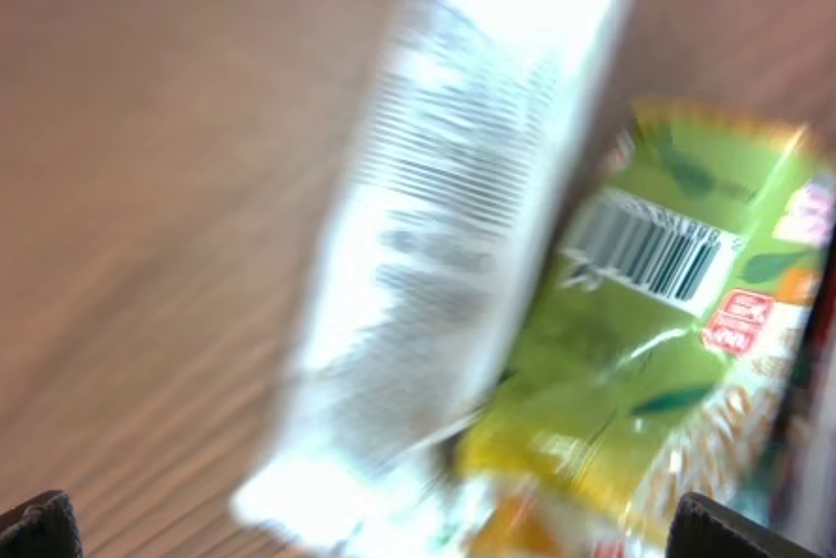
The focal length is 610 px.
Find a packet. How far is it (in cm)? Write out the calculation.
Position in the image: (624, 421)
Opposite edges: (577, 515), (771, 125)
Apparent span = sqrt((771 - 577)^2 + (515 - 125)^2) = 436 px
Physical span: about 10.8 cm
Depth = focal length * physical span / apparent span = 610 * 10.8 / 436 = 15.1 cm
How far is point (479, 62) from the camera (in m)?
0.158
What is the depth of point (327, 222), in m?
0.209
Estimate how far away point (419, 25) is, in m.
0.194
